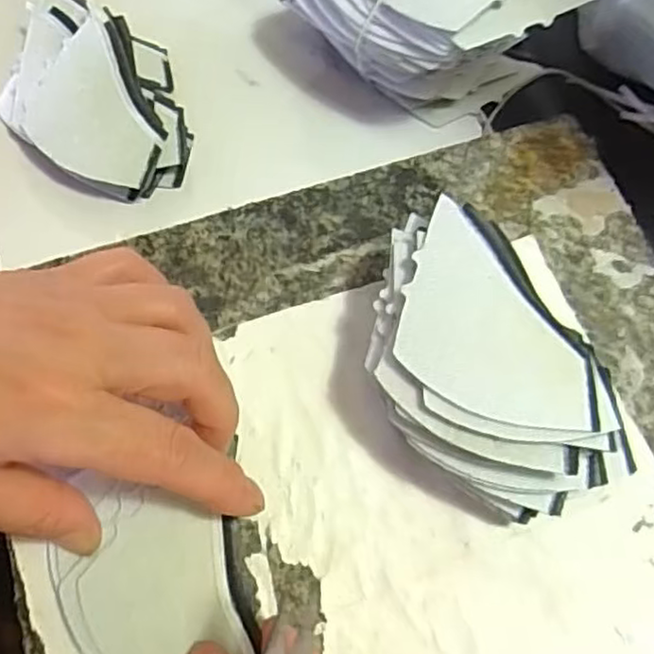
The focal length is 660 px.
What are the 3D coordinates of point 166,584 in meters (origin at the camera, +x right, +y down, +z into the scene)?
(-0.058, 0.092, 0.241)

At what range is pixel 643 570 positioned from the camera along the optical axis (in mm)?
271

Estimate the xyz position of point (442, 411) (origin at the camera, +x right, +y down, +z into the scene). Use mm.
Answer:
(39, 29, 235)

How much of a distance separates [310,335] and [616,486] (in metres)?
0.135

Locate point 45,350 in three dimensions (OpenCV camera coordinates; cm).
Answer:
(-8.7, 0.7, 19.9)

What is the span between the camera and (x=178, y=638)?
0.781 ft

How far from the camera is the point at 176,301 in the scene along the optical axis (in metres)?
0.236

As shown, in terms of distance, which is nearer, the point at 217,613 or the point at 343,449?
the point at 217,613

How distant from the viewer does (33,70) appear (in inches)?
12.66

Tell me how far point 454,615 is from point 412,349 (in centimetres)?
10.3

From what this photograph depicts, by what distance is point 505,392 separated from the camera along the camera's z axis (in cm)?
23.4

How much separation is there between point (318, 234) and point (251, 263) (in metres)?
0.033

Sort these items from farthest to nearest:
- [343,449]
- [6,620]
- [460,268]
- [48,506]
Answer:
1. [6,620]
2. [343,449]
3. [460,268]
4. [48,506]

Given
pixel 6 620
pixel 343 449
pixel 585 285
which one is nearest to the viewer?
pixel 343 449

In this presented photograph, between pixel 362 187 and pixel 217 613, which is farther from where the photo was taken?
pixel 362 187

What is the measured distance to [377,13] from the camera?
298mm

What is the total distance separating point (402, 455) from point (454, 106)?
192mm

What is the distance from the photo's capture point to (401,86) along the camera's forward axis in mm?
340

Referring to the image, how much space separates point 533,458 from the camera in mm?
235

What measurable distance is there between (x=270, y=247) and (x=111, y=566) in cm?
14.4

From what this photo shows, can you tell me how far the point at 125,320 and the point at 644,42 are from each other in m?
0.248

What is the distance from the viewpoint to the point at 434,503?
272 millimetres

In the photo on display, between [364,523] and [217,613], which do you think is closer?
[217,613]
